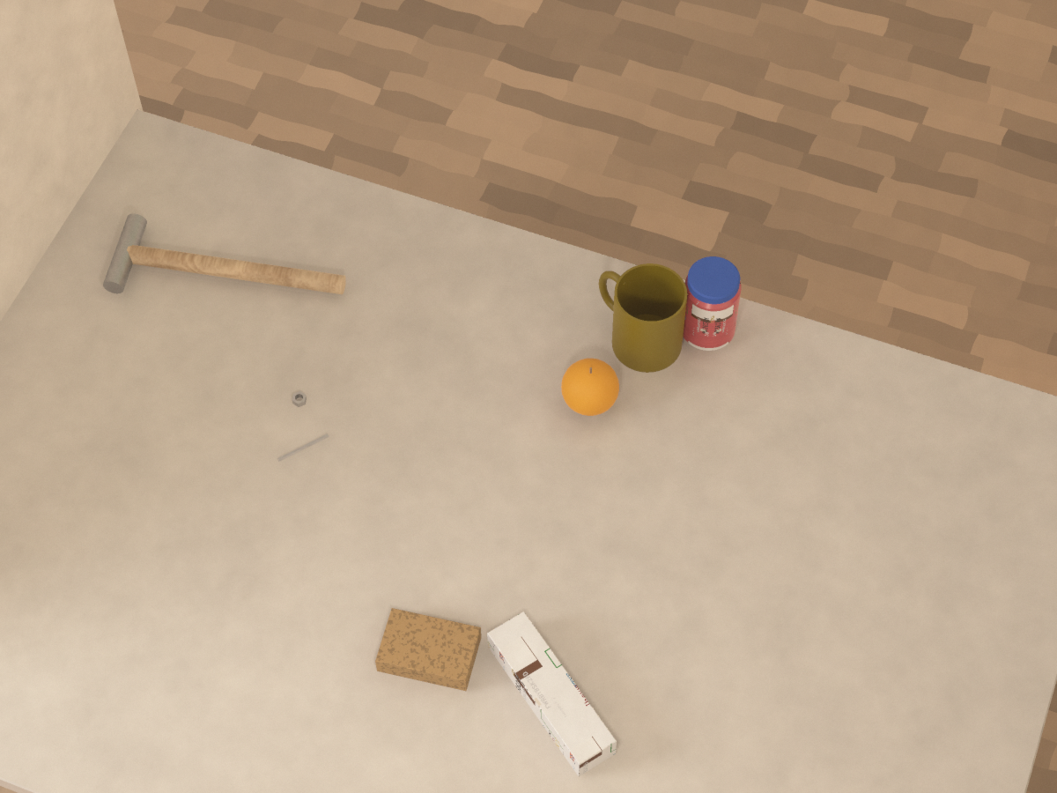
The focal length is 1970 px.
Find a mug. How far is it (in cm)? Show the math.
Position in the image: (650, 303)
Edges: (638, 265), (658, 370)
Size in the image = √((658 - 638)² + (370 - 265)²) = 107 px
Real size ≈ 13.4 cm
Depth = focal length × real size / size in the image = 1970 × 13.4 / 107 = 246.7 cm
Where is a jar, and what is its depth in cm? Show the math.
Position in the image: (712, 303)
Edges: (686, 302), (738, 304)
Size in the image = √((738 - 686)² + (304 - 302)²) = 52 px
Real size ≈ 6.4 cm
Depth = focal length × real size / size in the image = 1970 × 6.4 / 52 = 242.5 cm
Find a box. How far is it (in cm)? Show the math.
Position in the image: (428, 649)
Edges: (382, 638), (475, 659)
Size in the image = √((475 - 382)² + (659 - 638)²) = 95 px
Real size ≈ 10.9 cm
Depth = focal length × real size / size in the image = 1970 × 10.9 / 95 = 226.0 cm
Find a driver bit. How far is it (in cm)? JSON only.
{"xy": [303, 448], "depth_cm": 241.0}
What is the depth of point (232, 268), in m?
2.530
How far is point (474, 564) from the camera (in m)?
2.329
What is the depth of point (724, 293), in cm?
238.8
